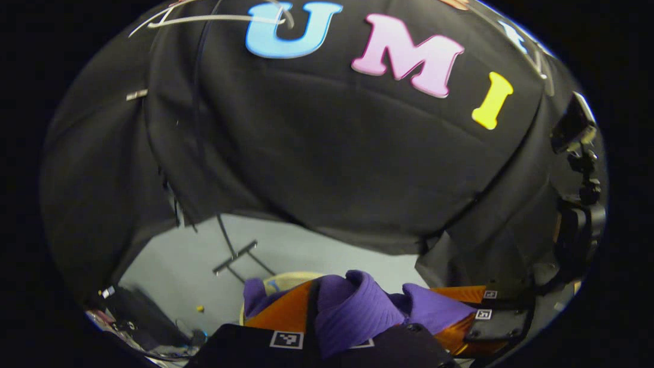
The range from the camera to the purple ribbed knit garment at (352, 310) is 75 millimetres.
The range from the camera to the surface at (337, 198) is 839 millimetres.
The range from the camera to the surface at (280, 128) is 652 millimetres.
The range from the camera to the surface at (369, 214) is 872 millimetres.
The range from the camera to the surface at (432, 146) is 619 millimetres.
